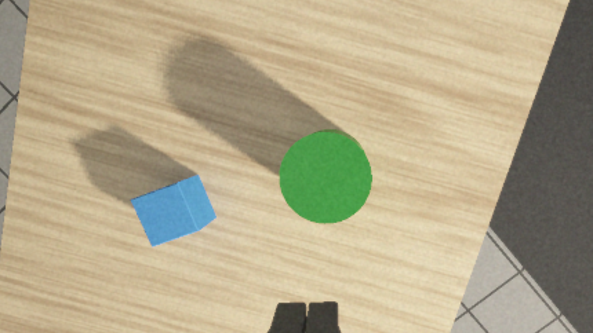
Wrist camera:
> please estimate depth for the block located at [174, 211]
Tell me briefly.
Looks like 0.264 meters.
> Quick one: depth of the cylinder located at [326, 176]? Answer in a sentence.
Its depth is about 0.225 meters.
> The point at [188, 62] vs the point at [42, 304], which is nearer the lens? Tell me briefly.
The point at [188, 62], by the look of it.
> Depth estimate for the point at [385, 204], please. Answer in a sentence.
It's about 0.279 meters away.
> camera to the point at [533, 131] distance pls
Tell me briefly.
About 1.029 meters.
> Who's farther from the camera here, the point at [298, 8] or the point at [355, 158]? Answer in a sentence.
The point at [298, 8] is the farther one.
